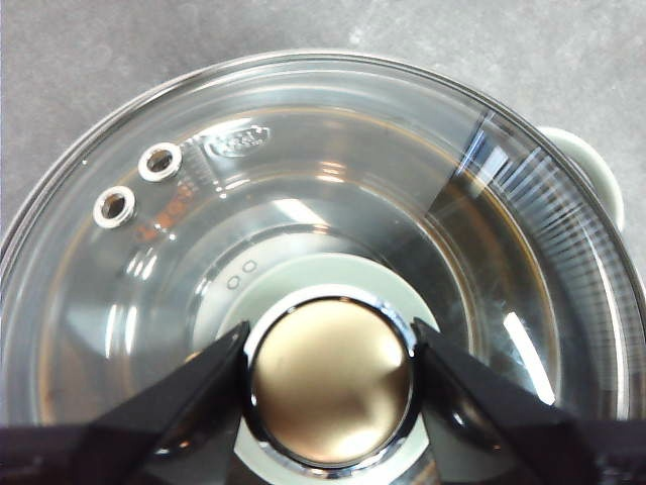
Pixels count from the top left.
**Is point (x=412, y=295) in front of point (x=447, y=452), as seen from the camera?**
no

**Estimate the real-world distance between point (x=447, y=452) and point (x=342, y=449). Use m. No need to be exact. Tell me briefly.**
About 0.02 metres.

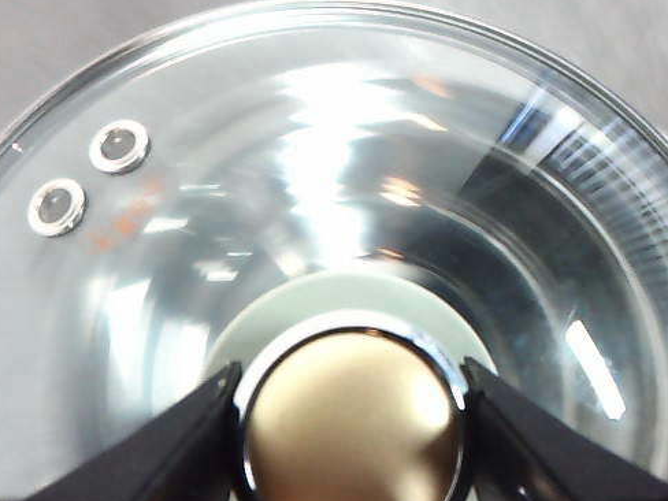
**Is point (x=71, y=451) in front of point (x=611, y=21), as seen from the camera?**
yes

**Estimate the real-world distance between point (x=611, y=21) and point (x=21, y=290). Use m. No need to be exact. Tell me briefly.**
About 0.41 metres.

